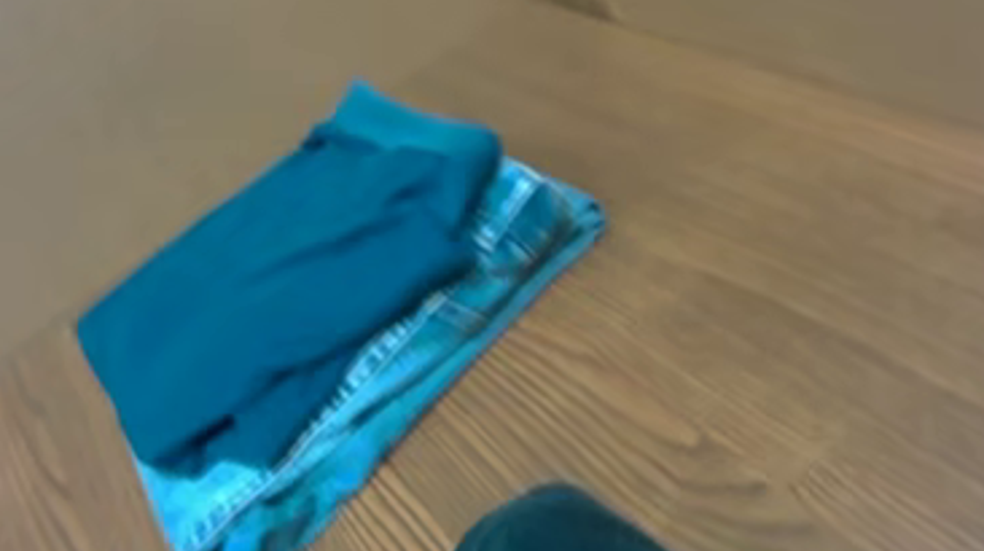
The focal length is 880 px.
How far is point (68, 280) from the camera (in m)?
0.701
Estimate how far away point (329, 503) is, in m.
0.459
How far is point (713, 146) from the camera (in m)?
0.573
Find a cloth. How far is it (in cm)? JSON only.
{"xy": [224, 337], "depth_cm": 48.7}
